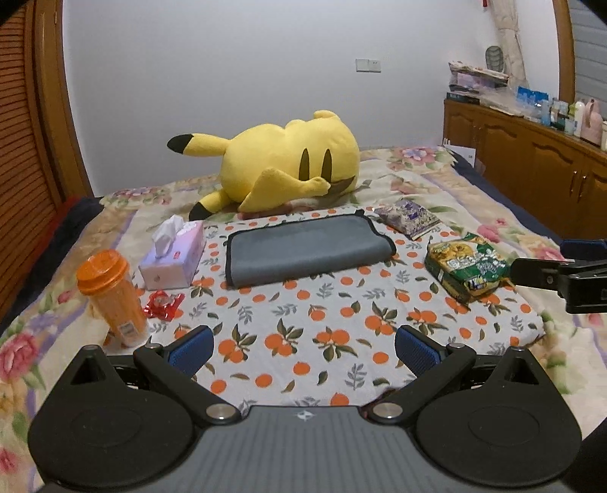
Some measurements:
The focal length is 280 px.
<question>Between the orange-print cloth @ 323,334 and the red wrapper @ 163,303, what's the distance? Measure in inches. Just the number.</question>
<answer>10.3</answer>
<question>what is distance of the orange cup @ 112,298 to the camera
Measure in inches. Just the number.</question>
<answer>12.0</answer>
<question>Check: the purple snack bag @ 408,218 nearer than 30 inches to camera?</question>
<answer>yep</answer>
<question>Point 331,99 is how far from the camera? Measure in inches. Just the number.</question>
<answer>61.8</answer>
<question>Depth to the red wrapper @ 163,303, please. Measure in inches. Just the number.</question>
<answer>16.5</answer>
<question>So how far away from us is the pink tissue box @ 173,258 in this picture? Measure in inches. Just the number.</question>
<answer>17.7</answer>
